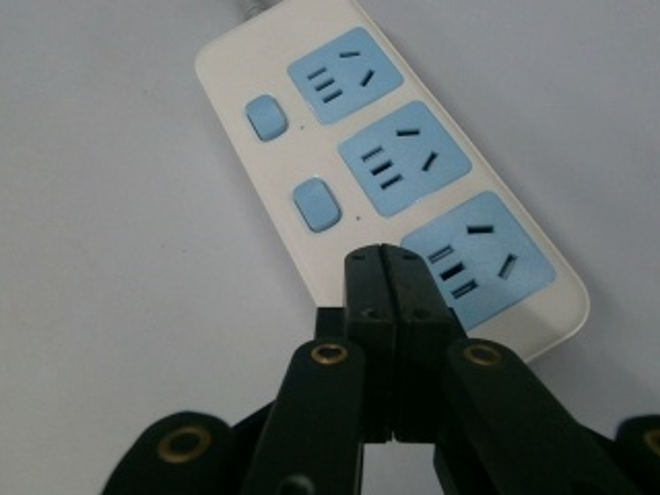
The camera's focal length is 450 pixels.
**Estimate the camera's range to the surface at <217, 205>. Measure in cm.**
The picture puts the surface at <217, 205> at a depth of 18.9 centimetres.

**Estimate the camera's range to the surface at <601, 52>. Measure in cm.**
The camera's distance to the surface at <601, 52> comes out to 17.8 centimetres.

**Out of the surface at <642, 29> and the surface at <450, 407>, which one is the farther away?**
Between the surface at <642, 29> and the surface at <450, 407>, the one lying at greater depth is the surface at <642, 29>.

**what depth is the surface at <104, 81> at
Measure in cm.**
The surface at <104, 81> sits 22.9 centimetres from the camera.

